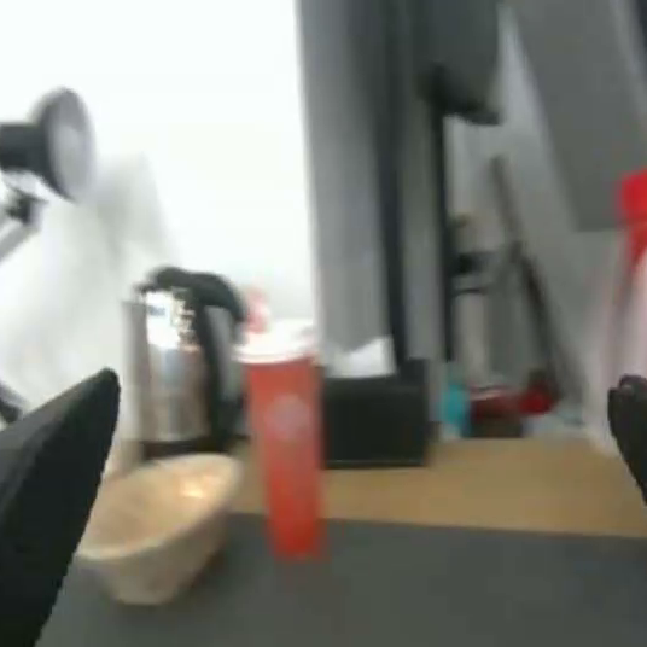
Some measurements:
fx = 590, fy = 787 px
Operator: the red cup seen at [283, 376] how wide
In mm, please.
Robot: 72
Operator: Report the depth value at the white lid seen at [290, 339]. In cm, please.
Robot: 60.3
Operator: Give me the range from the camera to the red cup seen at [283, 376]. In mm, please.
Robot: 596
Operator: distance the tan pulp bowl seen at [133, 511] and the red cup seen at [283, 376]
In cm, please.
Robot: 22.3
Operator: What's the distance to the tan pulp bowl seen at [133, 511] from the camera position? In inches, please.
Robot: 26.4
